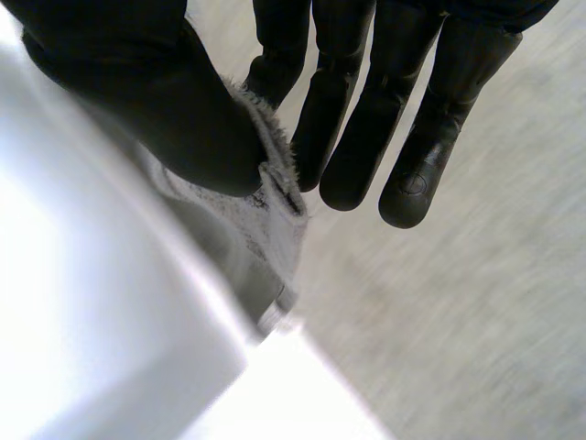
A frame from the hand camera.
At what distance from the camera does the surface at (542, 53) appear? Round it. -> 53 cm
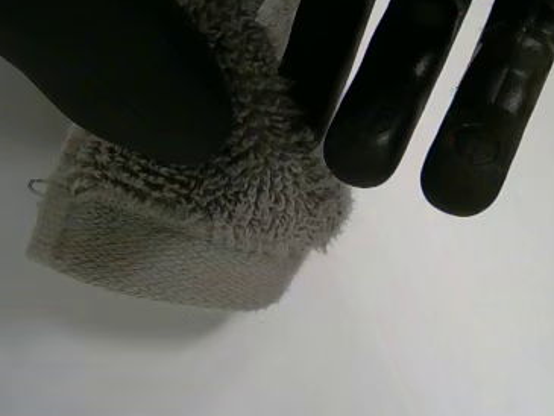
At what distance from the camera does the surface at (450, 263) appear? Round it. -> 28 cm
